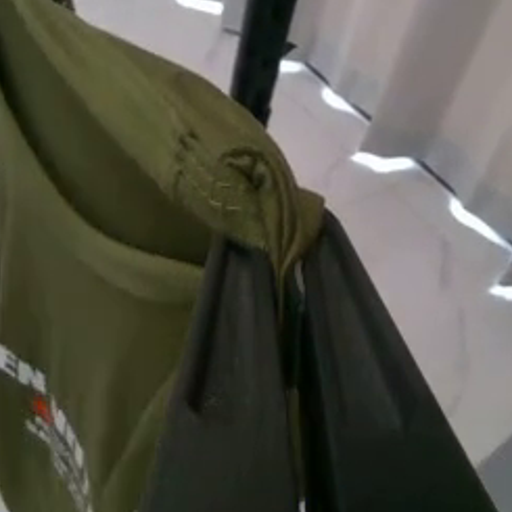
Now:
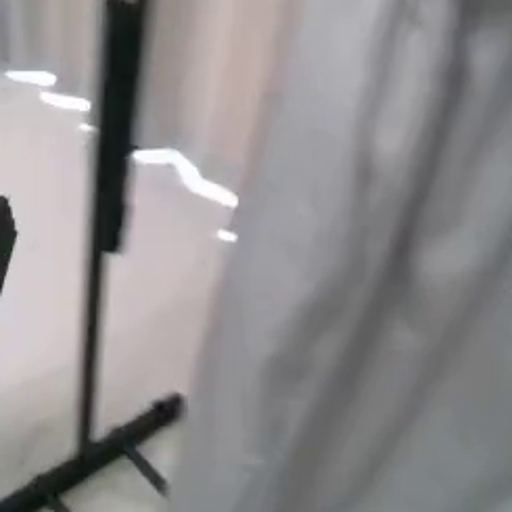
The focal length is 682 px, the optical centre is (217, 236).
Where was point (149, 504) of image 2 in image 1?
hidden
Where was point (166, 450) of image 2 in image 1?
hidden
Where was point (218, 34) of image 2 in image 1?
out of view
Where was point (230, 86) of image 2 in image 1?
out of view
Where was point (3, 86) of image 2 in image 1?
out of view
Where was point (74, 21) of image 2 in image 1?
out of view
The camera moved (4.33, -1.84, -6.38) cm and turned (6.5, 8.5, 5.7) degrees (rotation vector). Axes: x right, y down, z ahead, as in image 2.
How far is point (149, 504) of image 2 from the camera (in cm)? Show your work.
Match in image 1: hidden, so can't triangulate
Depth by eye ≈ 104.3 cm
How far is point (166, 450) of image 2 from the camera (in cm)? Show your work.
Match in image 1: hidden, so can't triangulate
Depth by eye ≈ 112.1 cm
